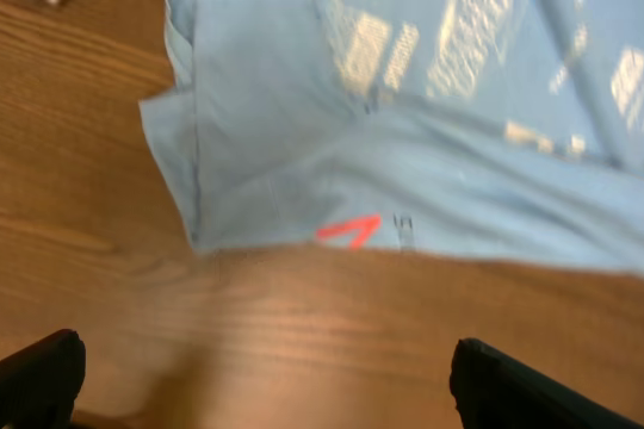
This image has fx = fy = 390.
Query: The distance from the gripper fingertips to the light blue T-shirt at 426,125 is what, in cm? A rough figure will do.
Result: 26
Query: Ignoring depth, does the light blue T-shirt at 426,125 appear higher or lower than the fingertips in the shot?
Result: higher
